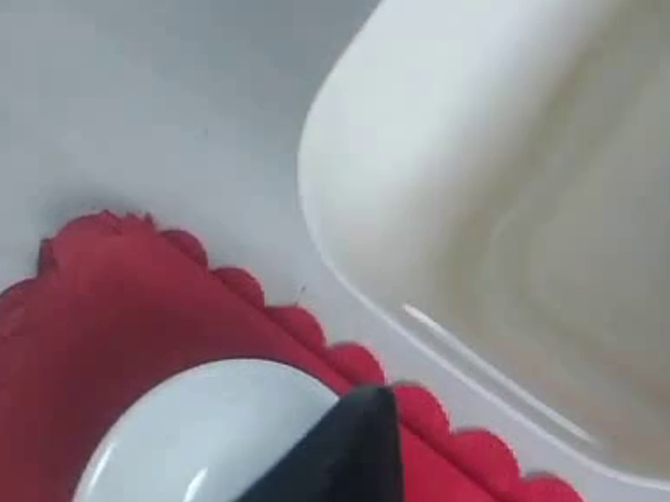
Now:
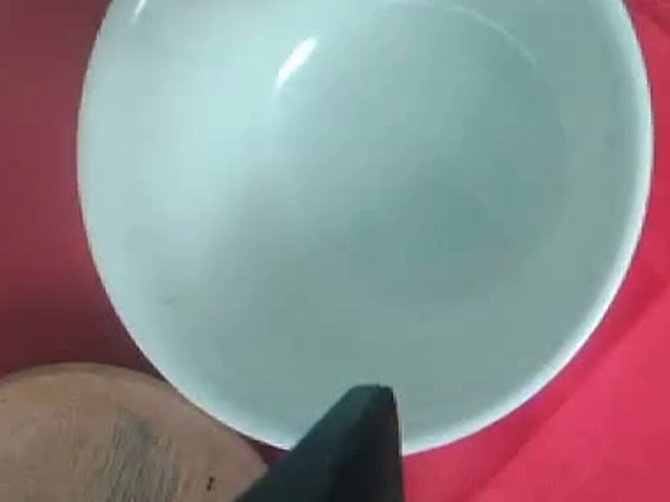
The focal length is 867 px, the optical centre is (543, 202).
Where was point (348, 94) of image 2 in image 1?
[230, 496]
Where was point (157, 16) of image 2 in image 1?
[111, 471]
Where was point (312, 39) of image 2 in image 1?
[208, 465]
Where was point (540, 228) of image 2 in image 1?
out of view
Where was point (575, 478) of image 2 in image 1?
out of view
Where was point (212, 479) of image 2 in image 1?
out of view
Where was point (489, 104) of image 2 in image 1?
hidden
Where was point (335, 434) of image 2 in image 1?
on the gripper
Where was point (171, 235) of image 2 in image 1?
out of view
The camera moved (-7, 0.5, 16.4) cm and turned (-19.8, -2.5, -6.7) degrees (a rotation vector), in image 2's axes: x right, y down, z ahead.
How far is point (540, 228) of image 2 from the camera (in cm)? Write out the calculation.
Same point in image 1: out of view, so can't triangulate
Depth ~ 22.1 cm
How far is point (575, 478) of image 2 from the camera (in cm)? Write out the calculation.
Same point in image 1: out of view, so can't triangulate
Depth ~ 21.9 cm
